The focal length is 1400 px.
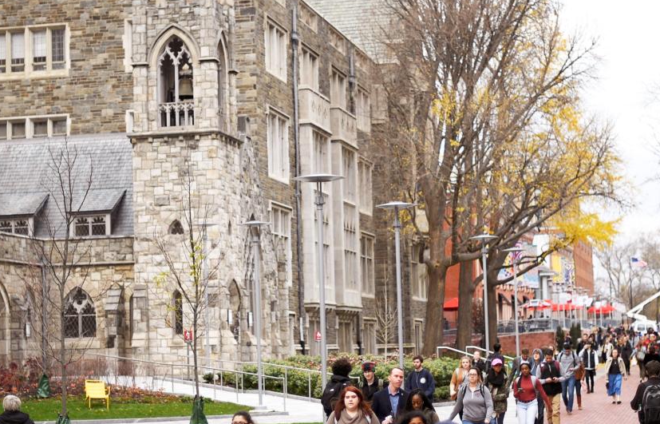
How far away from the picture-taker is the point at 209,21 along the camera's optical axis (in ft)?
149

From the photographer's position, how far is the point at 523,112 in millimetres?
49804

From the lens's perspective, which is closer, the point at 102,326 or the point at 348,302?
the point at 102,326

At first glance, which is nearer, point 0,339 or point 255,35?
point 0,339

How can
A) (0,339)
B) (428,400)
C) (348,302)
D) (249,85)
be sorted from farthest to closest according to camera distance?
(348,302) > (249,85) > (0,339) > (428,400)

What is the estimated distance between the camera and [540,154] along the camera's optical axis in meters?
52.2

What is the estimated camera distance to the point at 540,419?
26.1 meters

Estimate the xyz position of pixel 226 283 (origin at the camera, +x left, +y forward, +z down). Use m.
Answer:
(3.44, 46.50, 2.35)

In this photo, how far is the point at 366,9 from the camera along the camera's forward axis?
3058 inches

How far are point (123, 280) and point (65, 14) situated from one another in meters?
13.0

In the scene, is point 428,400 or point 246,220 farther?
point 246,220

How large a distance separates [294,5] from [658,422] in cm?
4240

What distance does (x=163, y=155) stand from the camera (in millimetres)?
46393

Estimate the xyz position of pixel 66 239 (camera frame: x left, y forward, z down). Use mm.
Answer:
(5281, 28183, 561)

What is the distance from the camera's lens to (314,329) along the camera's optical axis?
184 ft

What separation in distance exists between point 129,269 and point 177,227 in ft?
8.25

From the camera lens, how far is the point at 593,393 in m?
47.1

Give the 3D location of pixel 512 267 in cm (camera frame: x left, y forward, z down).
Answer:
(-834, 6406, 251)

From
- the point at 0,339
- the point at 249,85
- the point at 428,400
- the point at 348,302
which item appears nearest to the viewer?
the point at 428,400

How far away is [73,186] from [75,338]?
5785 mm

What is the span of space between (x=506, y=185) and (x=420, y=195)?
336 centimetres

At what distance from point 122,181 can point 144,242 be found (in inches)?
166

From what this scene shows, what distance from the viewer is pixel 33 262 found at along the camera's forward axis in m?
45.0
